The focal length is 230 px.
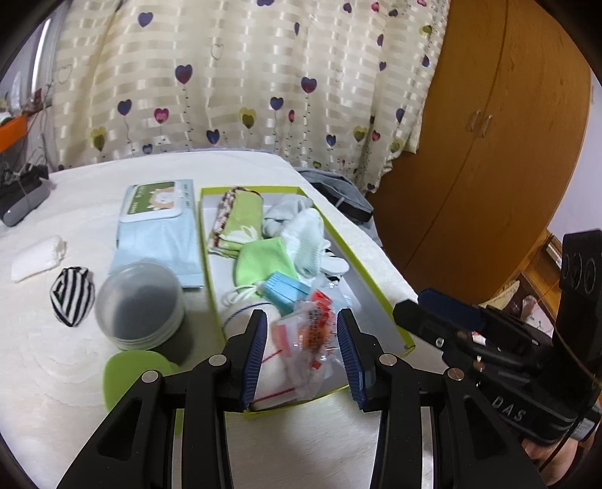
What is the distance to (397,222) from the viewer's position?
1.01m

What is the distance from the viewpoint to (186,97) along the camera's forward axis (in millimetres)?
508

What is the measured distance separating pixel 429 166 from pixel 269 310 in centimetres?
95.2

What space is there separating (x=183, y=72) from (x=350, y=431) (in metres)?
0.82

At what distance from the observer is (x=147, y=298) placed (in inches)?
5.09

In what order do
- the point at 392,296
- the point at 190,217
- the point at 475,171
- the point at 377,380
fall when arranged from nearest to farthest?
the point at 377,380, the point at 190,217, the point at 392,296, the point at 475,171

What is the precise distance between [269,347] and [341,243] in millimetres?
168

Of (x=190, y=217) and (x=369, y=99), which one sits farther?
(x=369, y=99)

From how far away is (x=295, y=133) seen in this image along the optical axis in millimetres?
777

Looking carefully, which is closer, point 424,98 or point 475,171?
point 475,171

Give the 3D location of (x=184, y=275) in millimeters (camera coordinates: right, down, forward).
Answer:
(-98, 17, 179)

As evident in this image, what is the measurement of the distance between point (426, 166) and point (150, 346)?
103.3 cm

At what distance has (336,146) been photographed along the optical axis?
2.775 ft

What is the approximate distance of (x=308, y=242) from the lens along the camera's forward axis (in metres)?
0.21

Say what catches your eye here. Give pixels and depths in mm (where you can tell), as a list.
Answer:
- striped sock (72, 295)
- lidded round jar (140, 305): 125 mm
- green-rimmed box (362, 269): 240 mm
- wipes pack (159, 230): 172 mm
- white sock (37, 258)
- wooden wardrobe (489, 151)

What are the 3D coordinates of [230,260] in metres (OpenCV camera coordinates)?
(-0.076, 0.006, 0.245)

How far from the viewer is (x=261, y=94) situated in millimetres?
583

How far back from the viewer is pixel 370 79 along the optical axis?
2.207 ft
